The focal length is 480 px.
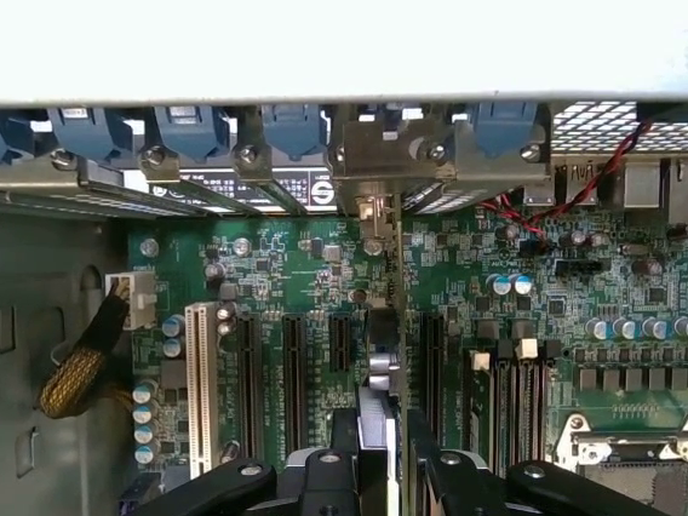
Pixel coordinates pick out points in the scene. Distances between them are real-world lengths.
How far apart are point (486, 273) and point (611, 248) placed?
5.7 centimetres

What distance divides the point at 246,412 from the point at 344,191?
0.428 ft

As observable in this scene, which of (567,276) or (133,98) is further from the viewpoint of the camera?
(567,276)

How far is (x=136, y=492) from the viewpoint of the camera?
204mm

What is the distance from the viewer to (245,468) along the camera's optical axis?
102 mm

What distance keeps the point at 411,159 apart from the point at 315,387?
0.456 ft

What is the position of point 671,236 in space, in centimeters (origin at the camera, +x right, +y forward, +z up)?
(14.8, 21.3, 1.0)

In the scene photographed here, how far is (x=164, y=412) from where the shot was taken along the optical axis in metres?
0.213

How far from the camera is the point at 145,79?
0.061m

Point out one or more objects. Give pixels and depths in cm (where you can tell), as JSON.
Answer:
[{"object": "green motherboard", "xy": [307, 284], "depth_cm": 21.4}, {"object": "gpu", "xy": [384, 379]}]

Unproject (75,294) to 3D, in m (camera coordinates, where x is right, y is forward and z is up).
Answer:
(-0.106, 0.186, -0.015)

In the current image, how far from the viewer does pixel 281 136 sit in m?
0.094

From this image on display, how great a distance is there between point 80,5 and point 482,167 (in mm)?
78

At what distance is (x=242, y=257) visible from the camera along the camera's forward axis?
0.214 m

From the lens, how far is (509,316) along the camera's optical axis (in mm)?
214

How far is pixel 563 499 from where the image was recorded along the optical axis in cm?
8.8

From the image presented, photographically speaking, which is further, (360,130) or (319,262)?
(319,262)

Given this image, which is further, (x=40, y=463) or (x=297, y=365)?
(x=297, y=365)
